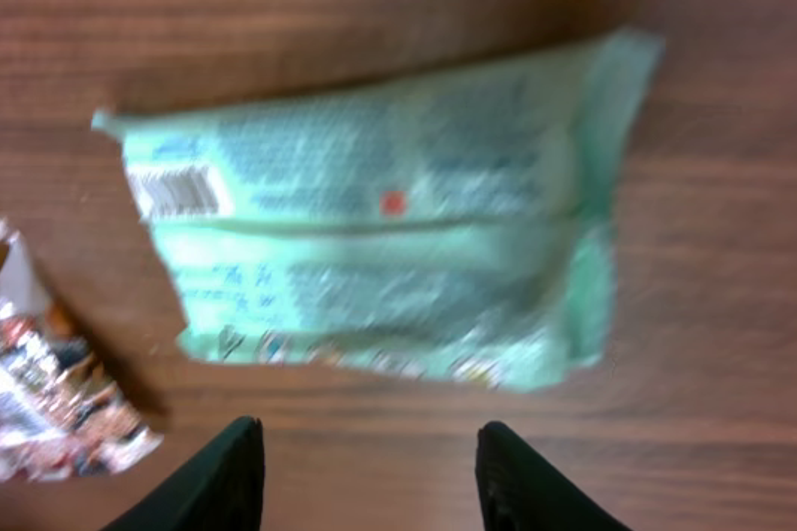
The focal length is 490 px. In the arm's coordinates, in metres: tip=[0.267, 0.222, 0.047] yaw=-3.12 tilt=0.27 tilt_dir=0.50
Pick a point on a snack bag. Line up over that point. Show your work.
Snack bag: pixel (6, 381)
Going straight down, the gripper lands at: (411, 325)
Gap right in the picture ≈ -0.147 m
Gap up in the picture ≈ -0.050 m
Picture right, in the arm's axes = (cos(yaw), sin(yaw)) = (cos(-3.12), sin(-3.12)) = (-1.000, -0.022)
Picture up, in the arm's axes = (-sin(yaw), cos(yaw)) = (0.022, -1.000)
Move = gap right · picture right + gap up · picture up = -0.147 · (-1.000, -0.022) + (-0.050) · (0.022, -1.000) = (0.146, 0.053) m
Target = tip + move = (0.267, 0.222) + (0.146, 0.053) = (0.413, 0.275) m
Distance to move = √(0.146² + 0.053²) = 0.155 m
Lined up before the move (within 0.02 m)? 0.155 ≥ 0.02, so no
